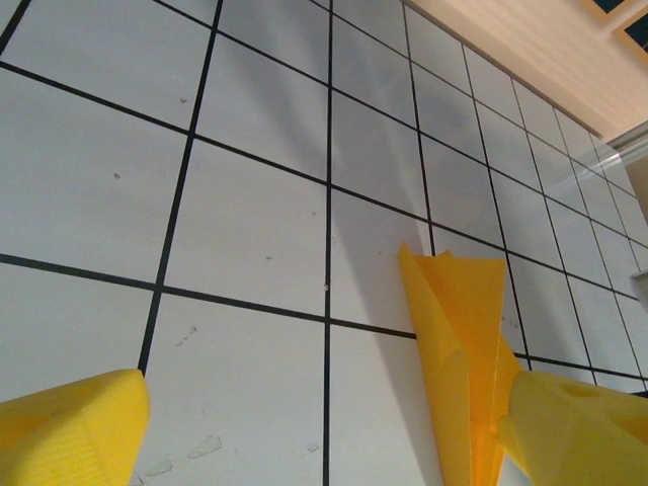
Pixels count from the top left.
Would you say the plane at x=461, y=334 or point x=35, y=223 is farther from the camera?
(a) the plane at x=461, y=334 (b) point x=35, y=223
a
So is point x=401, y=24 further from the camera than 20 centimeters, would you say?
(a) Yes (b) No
a
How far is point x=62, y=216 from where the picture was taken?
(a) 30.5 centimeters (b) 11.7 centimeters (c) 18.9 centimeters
c
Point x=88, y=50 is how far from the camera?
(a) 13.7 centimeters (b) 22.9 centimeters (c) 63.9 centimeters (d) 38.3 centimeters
b
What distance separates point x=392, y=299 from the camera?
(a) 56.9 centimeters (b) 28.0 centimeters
b
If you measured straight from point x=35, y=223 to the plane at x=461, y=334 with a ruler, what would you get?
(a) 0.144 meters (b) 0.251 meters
b
